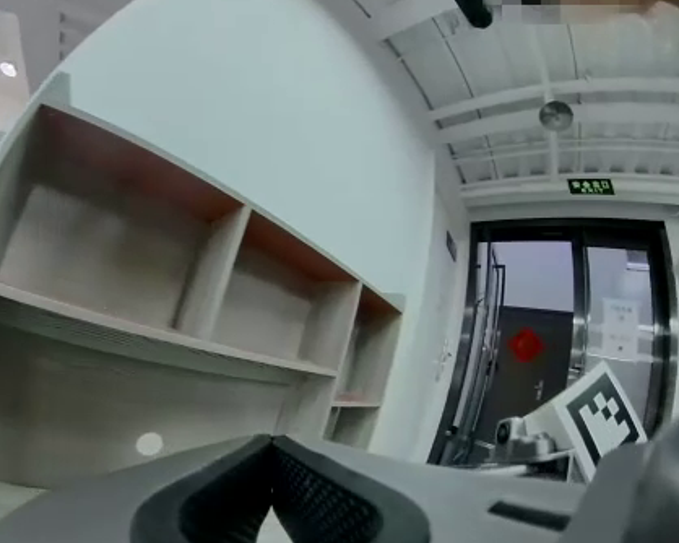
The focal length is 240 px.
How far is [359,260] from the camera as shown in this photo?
0.814 m

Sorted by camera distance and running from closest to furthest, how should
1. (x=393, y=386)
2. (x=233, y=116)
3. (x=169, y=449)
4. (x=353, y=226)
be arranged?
(x=169, y=449)
(x=233, y=116)
(x=353, y=226)
(x=393, y=386)

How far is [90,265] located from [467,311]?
249.5cm

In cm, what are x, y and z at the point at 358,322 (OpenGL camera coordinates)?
(6.3, -16.2, -78.8)

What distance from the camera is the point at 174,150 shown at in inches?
14.50

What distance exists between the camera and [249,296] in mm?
477

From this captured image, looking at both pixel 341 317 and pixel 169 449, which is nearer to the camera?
pixel 169 449

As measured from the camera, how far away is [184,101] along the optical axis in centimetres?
38.2

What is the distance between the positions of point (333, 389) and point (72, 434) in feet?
1.639

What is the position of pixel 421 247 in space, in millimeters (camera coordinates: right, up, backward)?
(407, 121, -1261)

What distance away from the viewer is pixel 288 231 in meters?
0.399

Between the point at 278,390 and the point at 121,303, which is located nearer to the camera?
the point at 121,303

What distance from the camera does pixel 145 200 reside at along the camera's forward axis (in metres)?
0.325

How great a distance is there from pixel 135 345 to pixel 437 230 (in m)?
1.684

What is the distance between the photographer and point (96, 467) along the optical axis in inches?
7.51

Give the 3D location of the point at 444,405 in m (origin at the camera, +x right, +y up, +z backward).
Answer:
(0.928, -1.063, -1.867)

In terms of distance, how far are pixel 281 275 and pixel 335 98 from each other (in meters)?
0.644

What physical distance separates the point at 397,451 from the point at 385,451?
0.692 feet

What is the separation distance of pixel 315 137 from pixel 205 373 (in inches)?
26.39

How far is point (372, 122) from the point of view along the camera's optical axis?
958 millimetres

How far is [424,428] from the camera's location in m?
1.627

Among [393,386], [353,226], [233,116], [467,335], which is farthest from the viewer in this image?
[467,335]

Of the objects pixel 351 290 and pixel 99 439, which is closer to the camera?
pixel 99 439
